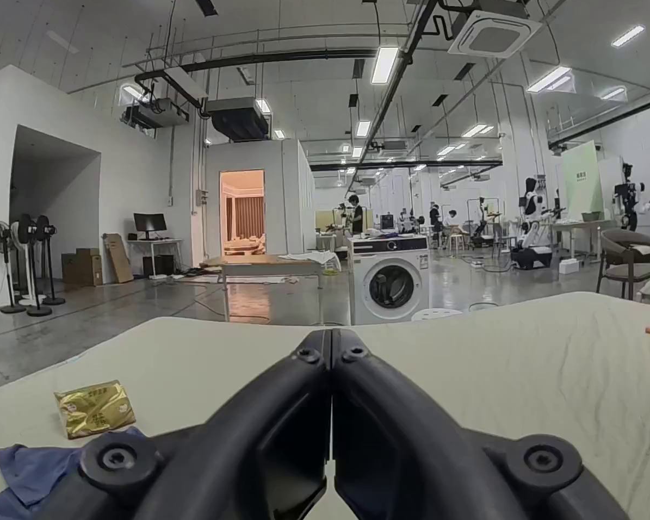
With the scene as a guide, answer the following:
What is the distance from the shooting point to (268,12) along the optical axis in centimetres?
475.9

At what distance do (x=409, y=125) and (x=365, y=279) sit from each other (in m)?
8.400

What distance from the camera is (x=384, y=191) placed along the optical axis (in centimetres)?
845.6

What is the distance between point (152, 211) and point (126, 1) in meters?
4.542

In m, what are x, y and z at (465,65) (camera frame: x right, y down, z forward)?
(4.040, -5.325, 6.864)

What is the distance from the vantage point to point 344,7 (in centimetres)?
471.0

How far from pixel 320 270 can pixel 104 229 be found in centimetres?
466.6

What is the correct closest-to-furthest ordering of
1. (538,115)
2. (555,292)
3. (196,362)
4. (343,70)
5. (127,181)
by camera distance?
(196,362)
(555,292)
(127,181)
(538,115)
(343,70)

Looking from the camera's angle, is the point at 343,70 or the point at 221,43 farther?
the point at 343,70

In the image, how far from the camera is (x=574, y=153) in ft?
14.219

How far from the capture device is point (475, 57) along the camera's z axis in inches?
251.51

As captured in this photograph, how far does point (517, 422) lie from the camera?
48.1 cm

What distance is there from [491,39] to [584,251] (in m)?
4.467

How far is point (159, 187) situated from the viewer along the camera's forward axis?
6.336 m

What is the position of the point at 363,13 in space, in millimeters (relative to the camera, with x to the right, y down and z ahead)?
(808, -5023, 4900)

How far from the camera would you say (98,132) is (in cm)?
424.5

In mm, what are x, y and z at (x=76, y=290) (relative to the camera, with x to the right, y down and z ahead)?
(-3988, 702, 3978)

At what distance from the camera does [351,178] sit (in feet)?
28.077

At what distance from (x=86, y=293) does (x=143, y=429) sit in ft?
15.320

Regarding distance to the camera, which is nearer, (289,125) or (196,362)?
(196,362)

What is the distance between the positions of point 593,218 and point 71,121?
29.125ft

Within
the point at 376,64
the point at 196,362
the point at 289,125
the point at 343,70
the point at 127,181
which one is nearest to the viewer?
the point at 196,362

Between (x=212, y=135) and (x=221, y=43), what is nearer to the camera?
(x=221, y=43)
